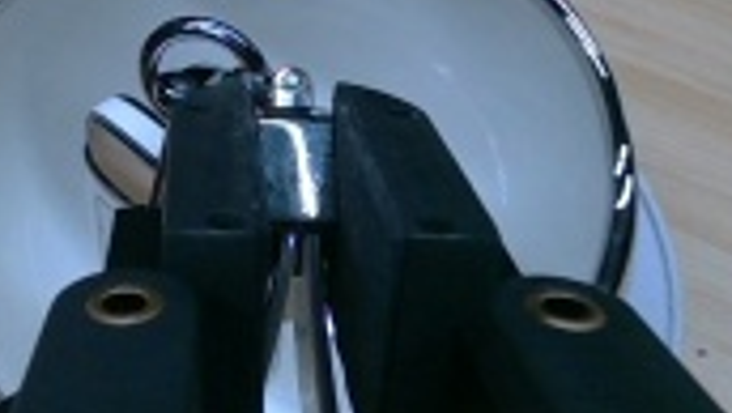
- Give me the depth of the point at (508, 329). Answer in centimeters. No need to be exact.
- About 7cm.
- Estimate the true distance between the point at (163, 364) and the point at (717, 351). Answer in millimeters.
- About 215mm.
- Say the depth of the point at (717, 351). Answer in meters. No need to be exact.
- About 0.25m.
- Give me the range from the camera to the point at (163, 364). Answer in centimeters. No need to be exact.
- About 7cm.
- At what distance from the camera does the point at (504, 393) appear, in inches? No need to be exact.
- About 3in.
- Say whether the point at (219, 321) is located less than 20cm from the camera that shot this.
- Yes.
